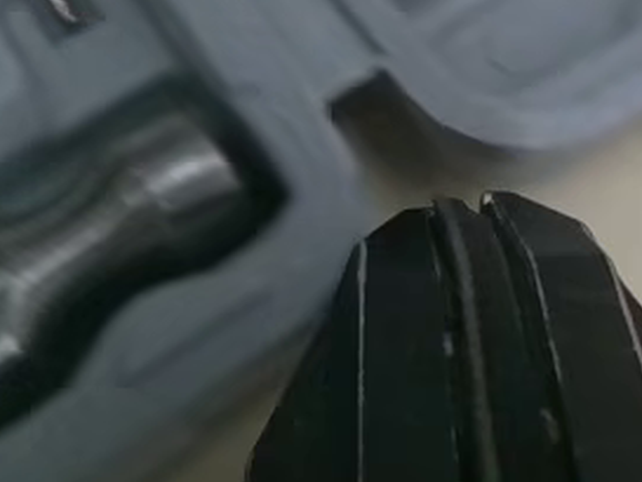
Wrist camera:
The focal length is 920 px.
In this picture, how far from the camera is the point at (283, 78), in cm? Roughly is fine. Looks like 10 cm.
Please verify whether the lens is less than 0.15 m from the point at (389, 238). yes
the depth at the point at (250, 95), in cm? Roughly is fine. 10 cm.
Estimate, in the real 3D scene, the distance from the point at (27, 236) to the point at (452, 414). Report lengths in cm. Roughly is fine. I get 5 cm.
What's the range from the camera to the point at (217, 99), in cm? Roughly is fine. Estimated at 10 cm.
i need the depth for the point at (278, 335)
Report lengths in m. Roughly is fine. 0.09 m.
